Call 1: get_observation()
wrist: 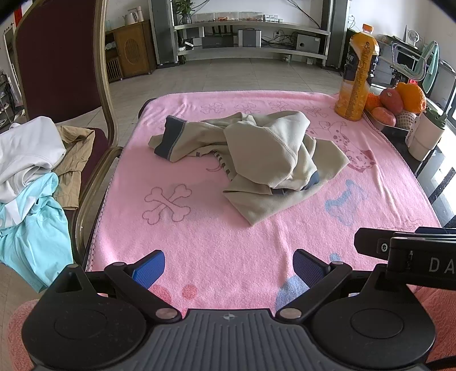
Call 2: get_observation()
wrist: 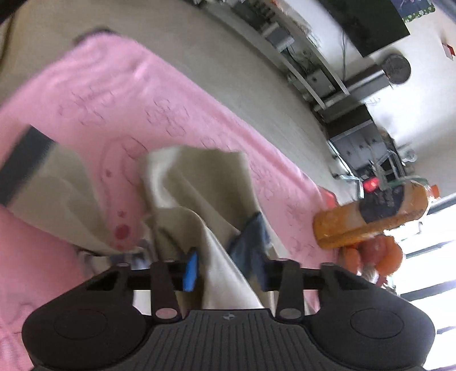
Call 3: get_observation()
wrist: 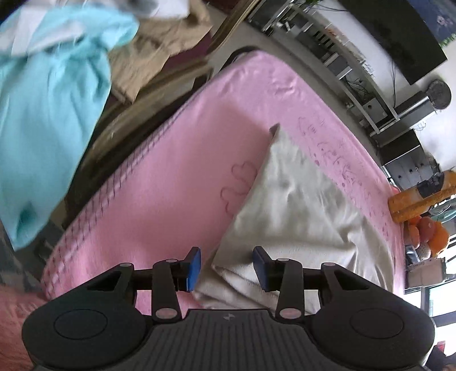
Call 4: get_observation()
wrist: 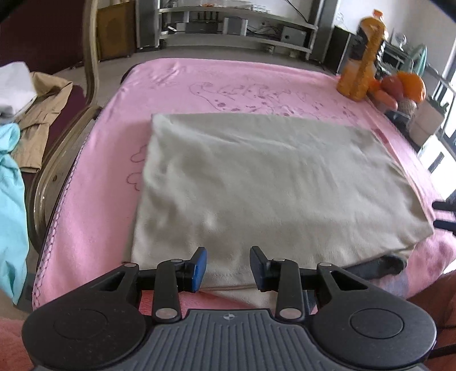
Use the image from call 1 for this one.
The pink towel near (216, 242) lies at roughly 29.5 centimetres from the camera.
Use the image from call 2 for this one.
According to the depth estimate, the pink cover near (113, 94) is 21.7 centimetres from the camera.
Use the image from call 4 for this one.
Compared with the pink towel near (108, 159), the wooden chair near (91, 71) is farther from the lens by 7.0 centimetres.
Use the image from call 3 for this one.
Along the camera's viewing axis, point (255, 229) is 19.2 centimetres out.
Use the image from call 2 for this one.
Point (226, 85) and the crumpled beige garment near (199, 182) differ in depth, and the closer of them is the crumpled beige garment near (199, 182).
